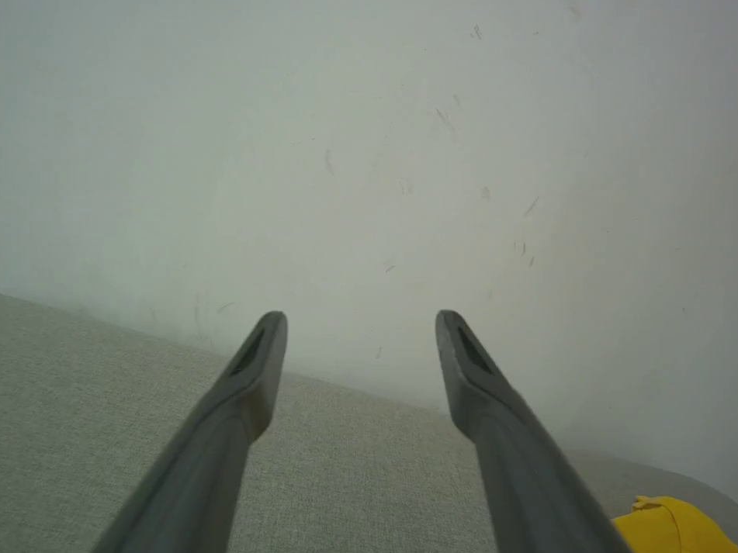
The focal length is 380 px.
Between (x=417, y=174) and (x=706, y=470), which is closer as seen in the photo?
(x=417, y=174)

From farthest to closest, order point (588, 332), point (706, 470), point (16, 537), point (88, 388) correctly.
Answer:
point (706, 470) → point (588, 332) → point (88, 388) → point (16, 537)

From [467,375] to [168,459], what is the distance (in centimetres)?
5.8

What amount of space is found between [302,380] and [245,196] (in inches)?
9.25

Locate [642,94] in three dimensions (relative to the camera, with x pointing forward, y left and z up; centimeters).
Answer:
(45.1, -33.2, 22.2)

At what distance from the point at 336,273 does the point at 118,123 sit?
12.46 inches

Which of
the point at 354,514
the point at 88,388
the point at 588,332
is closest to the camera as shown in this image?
the point at 354,514

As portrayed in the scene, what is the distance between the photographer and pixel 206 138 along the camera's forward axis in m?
0.461

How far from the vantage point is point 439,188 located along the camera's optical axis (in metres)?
0.485

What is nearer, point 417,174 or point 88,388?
point 88,388

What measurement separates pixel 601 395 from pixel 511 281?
248 mm

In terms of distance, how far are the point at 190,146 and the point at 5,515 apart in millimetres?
388

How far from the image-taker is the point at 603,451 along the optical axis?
0.621 m

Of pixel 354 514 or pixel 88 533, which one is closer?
pixel 88 533

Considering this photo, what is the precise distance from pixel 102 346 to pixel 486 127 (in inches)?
18.66

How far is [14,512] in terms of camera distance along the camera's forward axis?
0.202 meters

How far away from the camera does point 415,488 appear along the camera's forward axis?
1.031 feet

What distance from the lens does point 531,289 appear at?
0.531 meters

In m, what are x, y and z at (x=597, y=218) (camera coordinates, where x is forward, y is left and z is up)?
(0.501, -0.300, 0.077)

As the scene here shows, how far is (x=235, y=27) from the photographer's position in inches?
16.66

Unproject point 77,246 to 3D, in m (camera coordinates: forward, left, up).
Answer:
(0.499, 0.376, 0.039)

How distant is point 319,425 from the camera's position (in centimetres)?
35.3

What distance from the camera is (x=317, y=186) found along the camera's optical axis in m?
0.482
